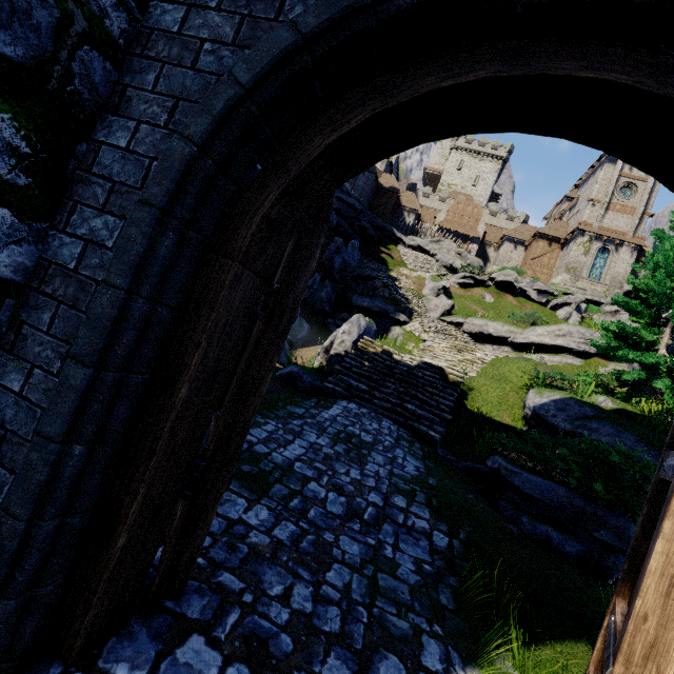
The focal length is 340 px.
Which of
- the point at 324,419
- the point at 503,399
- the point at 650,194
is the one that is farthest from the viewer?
the point at 650,194

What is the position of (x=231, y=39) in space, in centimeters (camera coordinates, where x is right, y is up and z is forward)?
(-58, 164, 185)

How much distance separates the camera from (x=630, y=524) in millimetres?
5242

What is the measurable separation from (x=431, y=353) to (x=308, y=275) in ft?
51.2

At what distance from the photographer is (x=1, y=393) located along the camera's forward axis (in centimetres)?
186

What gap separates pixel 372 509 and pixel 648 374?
11.7 metres

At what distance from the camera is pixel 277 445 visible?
540 centimetres

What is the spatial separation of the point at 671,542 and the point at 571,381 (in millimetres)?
12153

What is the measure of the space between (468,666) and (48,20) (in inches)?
193

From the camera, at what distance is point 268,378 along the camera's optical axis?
225cm

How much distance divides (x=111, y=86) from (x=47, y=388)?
5.73 feet

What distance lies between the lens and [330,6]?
1455mm

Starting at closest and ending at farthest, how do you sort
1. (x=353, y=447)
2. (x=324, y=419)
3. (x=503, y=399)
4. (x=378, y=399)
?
1. (x=353, y=447)
2. (x=324, y=419)
3. (x=378, y=399)
4. (x=503, y=399)

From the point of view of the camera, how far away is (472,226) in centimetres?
4466

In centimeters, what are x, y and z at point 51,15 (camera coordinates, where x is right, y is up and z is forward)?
(-136, 153, 160)

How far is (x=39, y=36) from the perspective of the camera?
5.22 ft

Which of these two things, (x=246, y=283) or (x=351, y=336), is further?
(x=351, y=336)

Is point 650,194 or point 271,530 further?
point 650,194

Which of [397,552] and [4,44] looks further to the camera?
[397,552]

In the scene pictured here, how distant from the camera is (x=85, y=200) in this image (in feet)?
6.25

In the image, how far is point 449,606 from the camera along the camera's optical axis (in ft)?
11.0

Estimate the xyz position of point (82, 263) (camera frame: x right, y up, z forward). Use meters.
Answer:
(-1.40, 0.40, 1.86)

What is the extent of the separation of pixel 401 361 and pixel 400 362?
27 centimetres
